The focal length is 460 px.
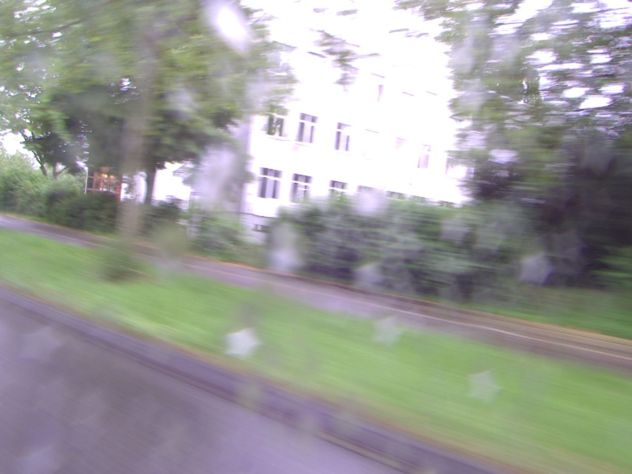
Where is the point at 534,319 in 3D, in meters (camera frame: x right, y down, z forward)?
(4.98, 1.81, 10.27)

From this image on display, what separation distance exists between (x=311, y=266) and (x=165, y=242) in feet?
27.8

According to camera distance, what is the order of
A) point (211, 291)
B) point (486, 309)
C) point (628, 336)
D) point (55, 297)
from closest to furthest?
point (55, 297), point (211, 291), point (628, 336), point (486, 309)

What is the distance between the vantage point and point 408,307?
10.5 m

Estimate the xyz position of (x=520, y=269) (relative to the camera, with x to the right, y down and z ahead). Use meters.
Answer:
(5.19, 0.79, 11.48)

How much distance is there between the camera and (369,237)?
1310cm

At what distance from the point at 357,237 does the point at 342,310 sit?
196 inches

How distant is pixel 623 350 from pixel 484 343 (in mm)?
3541

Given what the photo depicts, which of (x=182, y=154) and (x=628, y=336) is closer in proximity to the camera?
(x=628, y=336)

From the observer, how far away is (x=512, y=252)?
1143 centimetres

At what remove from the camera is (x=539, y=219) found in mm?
13004

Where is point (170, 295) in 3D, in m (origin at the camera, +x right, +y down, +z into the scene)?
(-2.21, 0.86, 7.15)

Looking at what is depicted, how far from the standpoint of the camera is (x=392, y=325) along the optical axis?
24.0ft

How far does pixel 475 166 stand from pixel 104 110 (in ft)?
49.5

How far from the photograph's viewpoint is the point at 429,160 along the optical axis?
35763 mm

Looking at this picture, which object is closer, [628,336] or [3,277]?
[3,277]

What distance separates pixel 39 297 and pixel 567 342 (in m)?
8.93

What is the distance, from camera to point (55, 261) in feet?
32.6

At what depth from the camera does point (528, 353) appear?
7198 mm

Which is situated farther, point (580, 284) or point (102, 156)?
point (102, 156)

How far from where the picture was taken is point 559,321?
33.5ft

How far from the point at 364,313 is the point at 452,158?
24.2 ft

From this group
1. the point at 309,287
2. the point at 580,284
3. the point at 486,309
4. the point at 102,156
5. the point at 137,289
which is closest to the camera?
the point at 137,289
